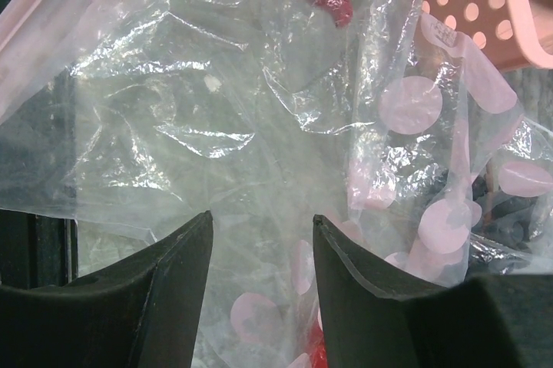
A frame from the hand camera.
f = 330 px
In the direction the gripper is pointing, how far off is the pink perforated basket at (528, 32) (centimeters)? 6.2 centimeters
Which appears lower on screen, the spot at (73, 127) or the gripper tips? the gripper tips
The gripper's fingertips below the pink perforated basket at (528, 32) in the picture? yes
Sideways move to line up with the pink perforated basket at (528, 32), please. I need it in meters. 0.118 meters to the right
